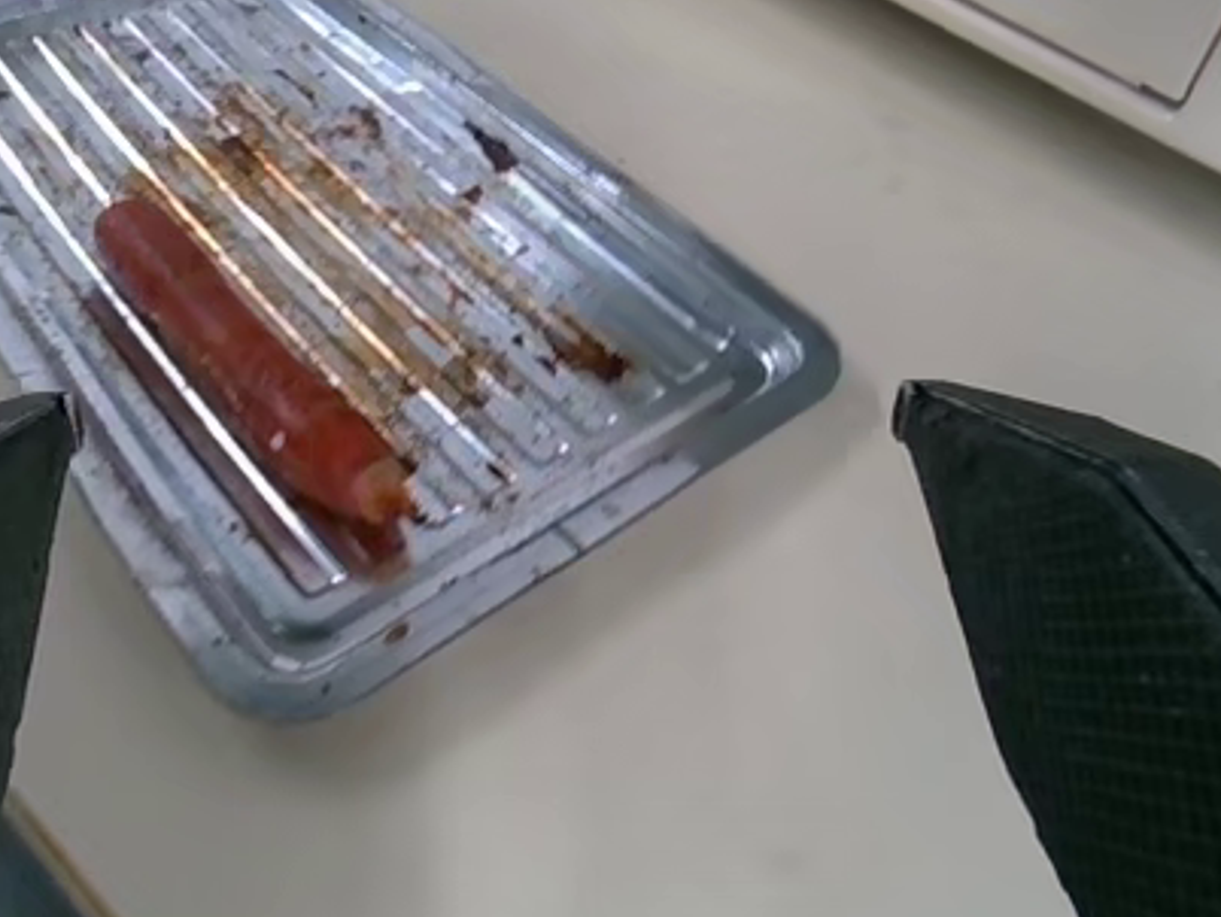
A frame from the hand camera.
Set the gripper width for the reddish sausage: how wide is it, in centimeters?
I'd say 2 cm.
